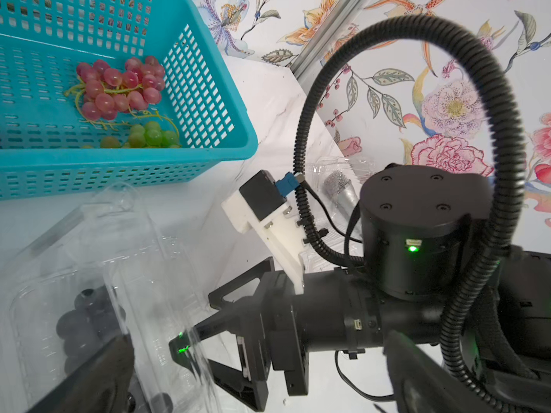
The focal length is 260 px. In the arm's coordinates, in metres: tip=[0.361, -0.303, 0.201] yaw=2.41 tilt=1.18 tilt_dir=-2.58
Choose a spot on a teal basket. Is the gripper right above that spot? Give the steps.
Teal basket: at (6, 32)
Where the gripper would land: (135, 381)
Offset right in the image ~ -0.219 m
Offset up in the image ~ 0.296 m
Image right, in the arm's axes = (cos(yaw), sin(yaw)) = (cos(2.41), sin(2.41)) = (-0.744, 0.668)
Image up, in the arm's axes = (-sin(yaw), cos(yaw)) = (-0.668, -0.744)
Move = offset right * image right + offset up * image up = -0.219 * (-0.744, 0.668) + 0.296 * (-0.668, -0.744) = (-0.035, -0.367) m
Goal = tip + move = (0.361, -0.303) + (-0.035, -0.367) = (0.326, -0.670) m
Length of the move = sqrt((-0.035)**2 + (-0.367)**2) = 0.369 m
Lined up (within 0.02 m)? 0.369 >= 0.02, so no
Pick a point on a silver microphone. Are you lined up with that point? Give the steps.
Silver microphone: at (337, 184)
Where the gripper would land: (135, 381)
Offset right in the image ~ 0.278 m
Offset up in the image ~ 0.304 m
Image right, in the arm's axes = (cos(yaw), sin(yaw)) = (cos(2.41), sin(2.41)) = (-0.744, 0.668)
Image up, in the arm's axes = (-sin(yaw), cos(yaw)) = (-0.668, -0.744)
Move = offset right * image right + offset up * image up = 0.278 * (-0.744, 0.668) + 0.304 * (-0.668, -0.744) = (-0.410, -0.040) m
Goal = tip + move = (0.361, -0.303) + (-0.410, -0.040) = (-0.049, -0.343) m
Length of the move = sqrt((-0.410)**2 + (-0.040)**2) = 0.412 m
Lined up (within 0.02 m)? 0.412 >= 0.02, so no
